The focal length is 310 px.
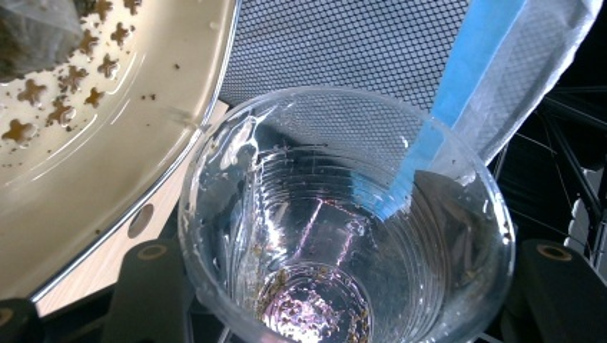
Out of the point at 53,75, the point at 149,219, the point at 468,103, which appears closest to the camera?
the point at 53,75

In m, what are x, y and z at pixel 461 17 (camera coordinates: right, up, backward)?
(0.084, 0.082, -0.164)

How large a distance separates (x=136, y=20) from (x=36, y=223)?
2.81 inches

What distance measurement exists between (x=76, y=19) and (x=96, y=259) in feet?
1.128

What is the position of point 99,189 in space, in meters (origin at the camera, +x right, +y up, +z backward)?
(-0.066, -0.006, -0.101)

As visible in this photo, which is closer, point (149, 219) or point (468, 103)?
point (468, 103)

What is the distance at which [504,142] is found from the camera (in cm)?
17.7

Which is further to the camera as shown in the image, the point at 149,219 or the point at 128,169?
the point at 149,219

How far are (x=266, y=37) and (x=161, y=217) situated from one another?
1.186 ft

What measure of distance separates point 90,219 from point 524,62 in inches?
8.08

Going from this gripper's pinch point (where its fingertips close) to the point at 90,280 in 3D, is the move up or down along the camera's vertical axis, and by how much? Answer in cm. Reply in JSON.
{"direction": "down", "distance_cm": 12.0}

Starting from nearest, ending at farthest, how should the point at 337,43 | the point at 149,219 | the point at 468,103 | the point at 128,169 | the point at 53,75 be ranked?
the point at 53,75, the point at 128,169, the point at 468,103, the point at 337,43, the point at 149,219

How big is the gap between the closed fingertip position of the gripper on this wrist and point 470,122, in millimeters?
107

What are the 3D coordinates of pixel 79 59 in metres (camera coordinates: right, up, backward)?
(-0.066, 0.033, -0.092)

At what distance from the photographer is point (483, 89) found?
0.541ft

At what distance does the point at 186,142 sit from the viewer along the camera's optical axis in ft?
0.402

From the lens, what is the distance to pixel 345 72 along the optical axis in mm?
199

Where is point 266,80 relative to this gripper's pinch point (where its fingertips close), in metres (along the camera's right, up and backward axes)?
(-0.036, 0.074, -0.120)

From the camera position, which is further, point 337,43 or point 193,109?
point 337,43

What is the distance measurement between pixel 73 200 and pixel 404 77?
6.76 inches

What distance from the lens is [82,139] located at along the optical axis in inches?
4.13

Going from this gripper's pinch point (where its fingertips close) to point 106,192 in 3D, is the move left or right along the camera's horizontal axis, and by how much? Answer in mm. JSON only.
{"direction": "left", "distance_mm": 73}

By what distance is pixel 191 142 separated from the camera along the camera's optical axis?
12.4cm

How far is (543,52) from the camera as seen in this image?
0.159 meters

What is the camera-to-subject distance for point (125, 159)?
4.29 inches

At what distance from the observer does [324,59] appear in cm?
20.3

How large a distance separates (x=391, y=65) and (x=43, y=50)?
163 mm
